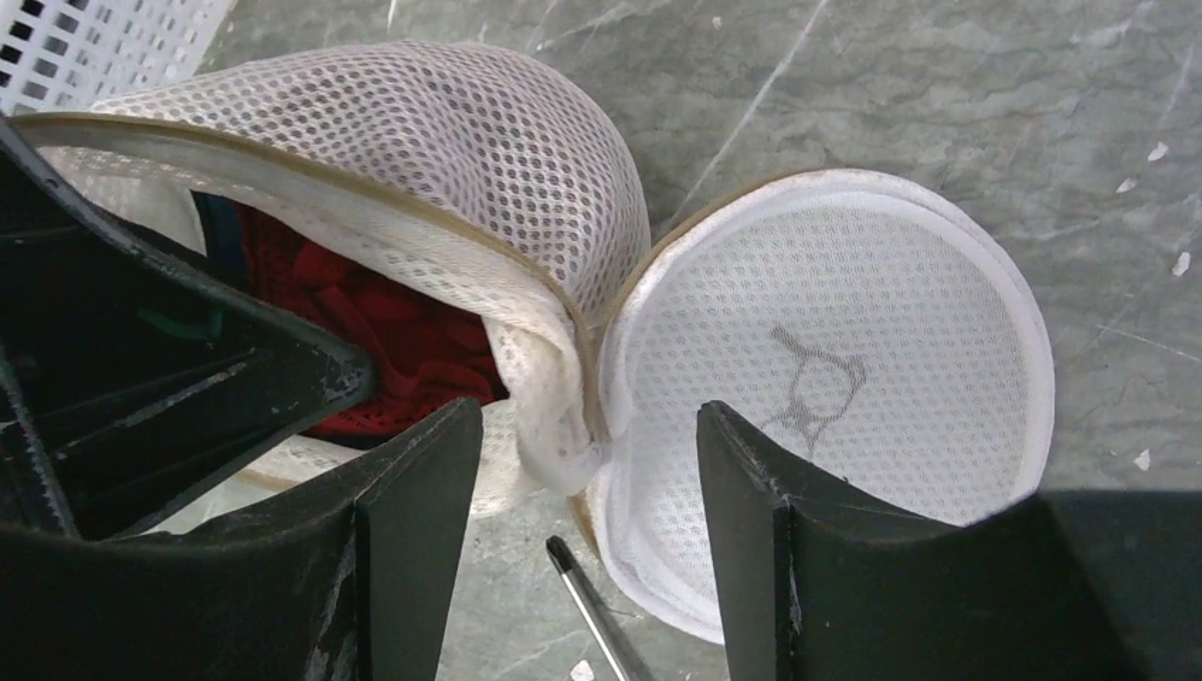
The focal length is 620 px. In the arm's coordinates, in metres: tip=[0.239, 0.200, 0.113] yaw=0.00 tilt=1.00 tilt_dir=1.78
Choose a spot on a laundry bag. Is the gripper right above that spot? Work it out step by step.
Laundry bag: at (828, 308)
Where the gripper would land: (633, 411)
Offset right in the image: about 0.057 m
Offset up in the image: about 0.033 m
Image right, in the arm's axes = (cos(yaw), sin(yaw)) = (cos(0.00), sin(0.00)) = (1.000, 0.000)
Image up, in the arm's axes = (-sin(yaw), cos(yaw)) = (0.000, 1.000)
Move = offset right * image right + offset up * image up = 0.057 * (1.000, 0.000) + 0.033 * (0.000, 1.000) = (0.057, 0.033) m
Target = tip + move = (0.239, 0.200) + (0.057, 0.033) = (0.296, 0.233) m
Length of the move = sqrt(0.057^2 + 0.033^2) = 0.066 m
Lined up (within 0.02 m)? 0.066 >= 0.02, so no
